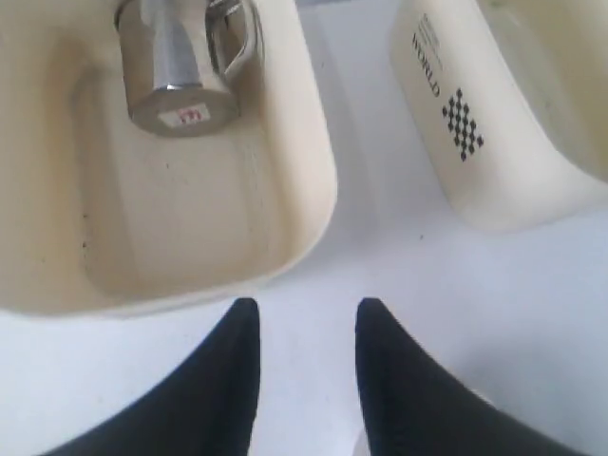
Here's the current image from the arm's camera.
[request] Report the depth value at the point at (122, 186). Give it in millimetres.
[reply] About 369 mm from the camera.
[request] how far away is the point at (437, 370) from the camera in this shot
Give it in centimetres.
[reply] Roughly 8.2 cm.
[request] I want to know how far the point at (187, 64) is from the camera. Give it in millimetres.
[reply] Around 323 mm.
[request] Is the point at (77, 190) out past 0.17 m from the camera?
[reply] Yep
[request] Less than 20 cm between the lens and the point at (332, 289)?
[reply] Nope
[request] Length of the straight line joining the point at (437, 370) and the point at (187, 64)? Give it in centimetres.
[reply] About 29.1 cm.
